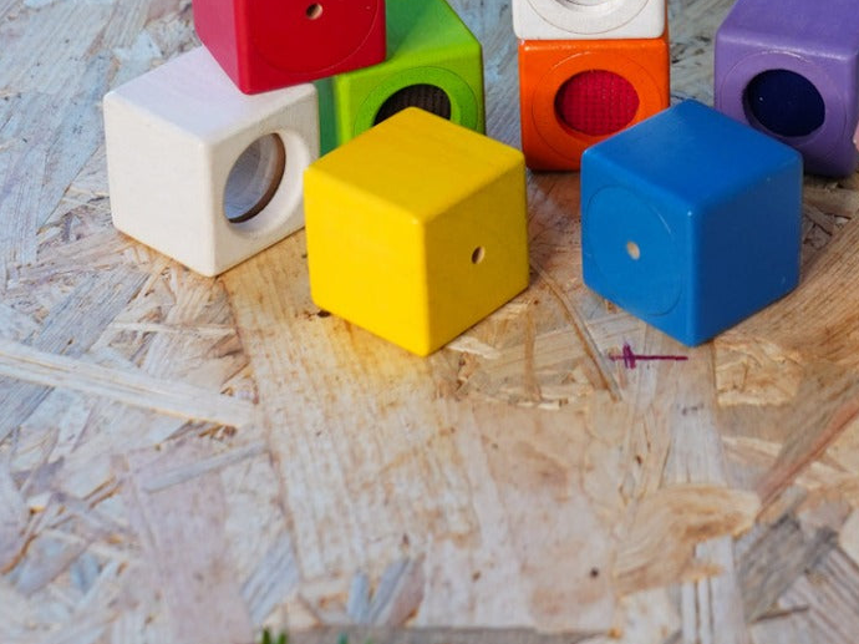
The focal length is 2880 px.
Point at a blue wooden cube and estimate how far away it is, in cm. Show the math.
Location: (691, 219)
Edges: (580, 189), (798, 249)
Size in the image = √((798 − 580)² + (249 − 189)²) = 226 px
Physical size ≈ 5.9 cm
Distance = focal length × physical size ÷ size in the image = 2880 × 5.9 ÷ 226 = 75.2 cm
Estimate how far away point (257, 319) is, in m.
0.759
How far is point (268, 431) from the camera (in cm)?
72.4
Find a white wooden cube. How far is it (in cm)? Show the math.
Location: (207, 161)
Edges: (105, 127), (299, 191)
Size in the image = √((299 − 105)² + (191 − 127)²) = 204 px
Physical size ≈ 5.5 cm
Distance = focal length × physical size ÷ size in the image = 2880 × 5.5 ÷ 204 = 77.6 cm
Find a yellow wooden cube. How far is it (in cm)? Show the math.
Location: (417, 228)
Edges: (340, 314), (496, 141)
Size in the image = √((496 − 340)² + (314 − 141)²) = 233 px
Physical size ≈ 6.0 cm
Distance = focal length × physical size ÷ size in the image = 2880 × 6.0 ÷ 233 = 74.2 cm
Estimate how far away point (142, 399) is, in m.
0.734
